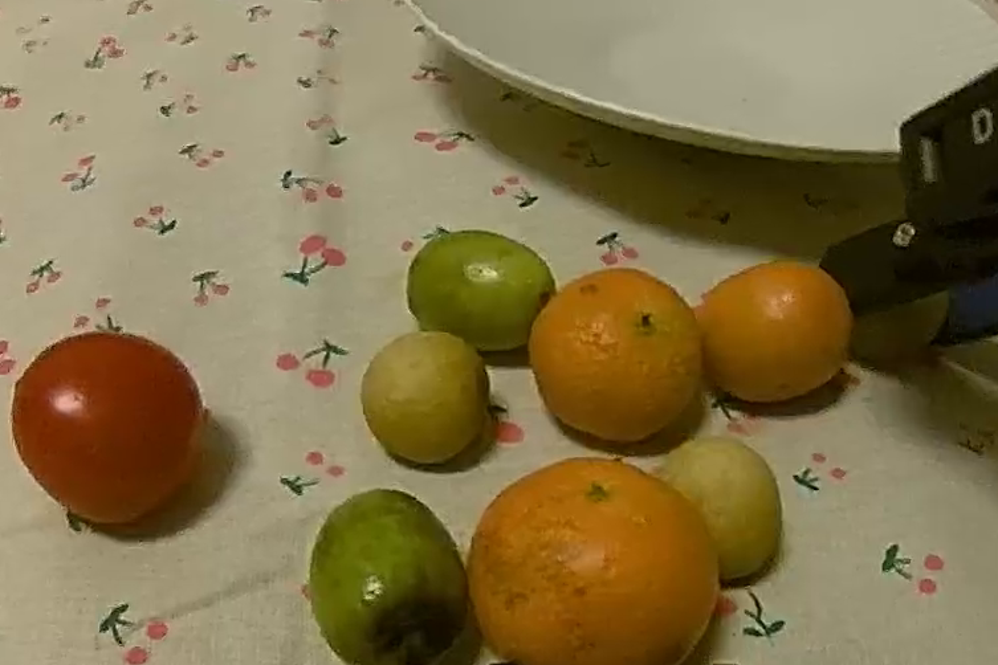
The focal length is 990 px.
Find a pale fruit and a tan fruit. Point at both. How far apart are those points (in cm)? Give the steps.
Pale fruit: pixel (728, 478), depth ≈ 18.8 cm
Tan fruit: pixel (426, 388), depth ≈ 19.3 cm
Difference in the image plane ≈ 6.2 cm
Depth difference = 19.3 − 18.8 = 0.5 cm
Straight-line distance = √(difference in the image plane² + depth difference²) = √(6.2² + 0.5²) = 6.2 cm
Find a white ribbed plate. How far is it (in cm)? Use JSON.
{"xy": [676, 12], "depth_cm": 34.9}
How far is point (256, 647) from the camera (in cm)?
16.8
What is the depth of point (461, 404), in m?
0.196
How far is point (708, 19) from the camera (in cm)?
35.0
